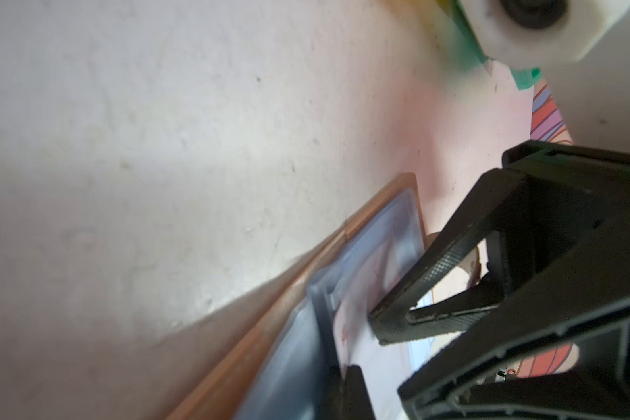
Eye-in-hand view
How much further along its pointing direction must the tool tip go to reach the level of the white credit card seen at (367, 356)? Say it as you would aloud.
Nineteen millimetres.
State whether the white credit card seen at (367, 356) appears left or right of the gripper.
Right.
